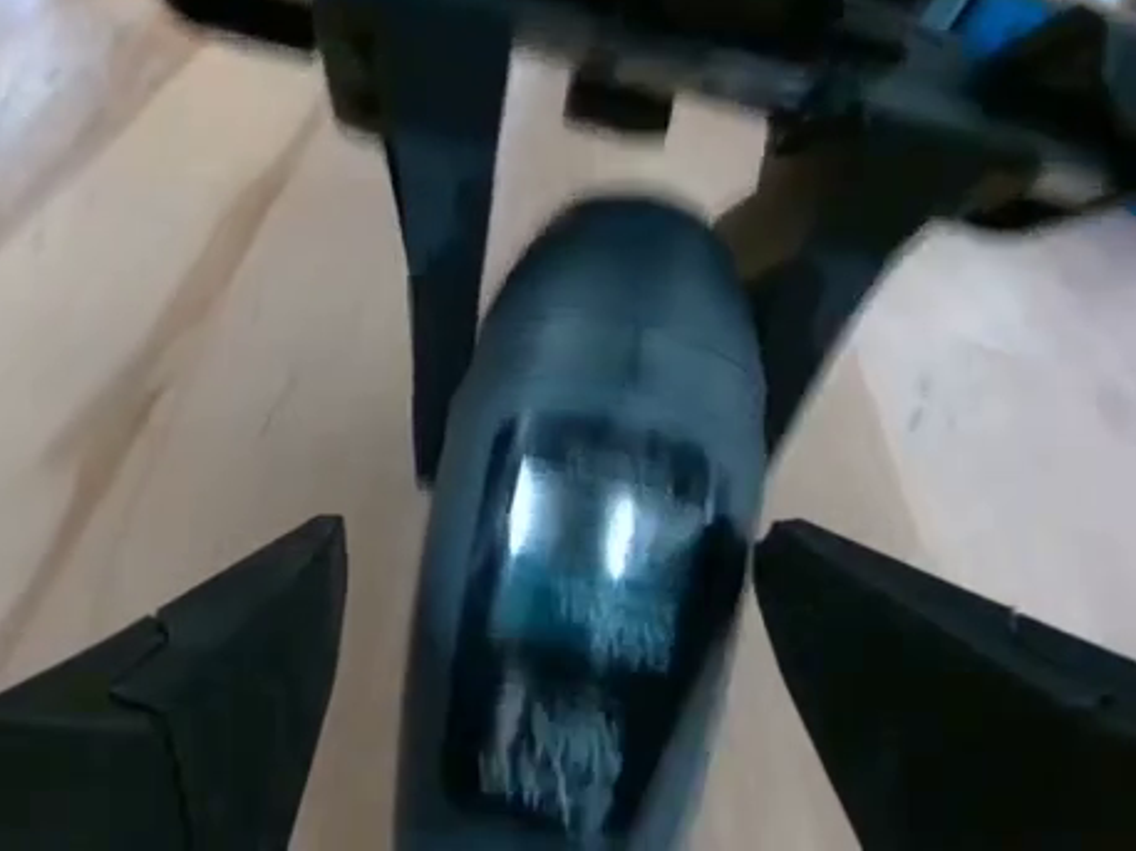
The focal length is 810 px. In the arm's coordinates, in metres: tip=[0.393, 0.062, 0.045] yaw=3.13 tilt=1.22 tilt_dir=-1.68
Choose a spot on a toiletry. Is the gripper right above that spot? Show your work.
Toiletry: pixel (603, 517)
Going straight down, the gripper lands at: (547, 549)
Offset right in the picture ≈ 0.004 m
Offset up in the picture ≈ -0.001 m
Picture right, in the arm's axes = (cos(yaw), sin(yaw)) = (cos(3.13), sin(3.13)) = (-1.000, 0.012)
Picture up, in the arm's axes = (-sin(yaw), cos(yaw)) = (-0.012, -1.000)
Move = offset right × picture right + offset up × picture up = 0.004 × (-1.000, 0.012) + (-0.001) × (-0.012, -1.000) = (-0.004, 0.001) m
New position = tip + move = (0.393, 0.062) + (-0.004, 0.001) = (0.389, 0.063) m
Distance to move = √((-0.004)² + 0.001²) = 0.004 m
Lined up (within 0.02 m)? 0.004 < 0.02, so yes
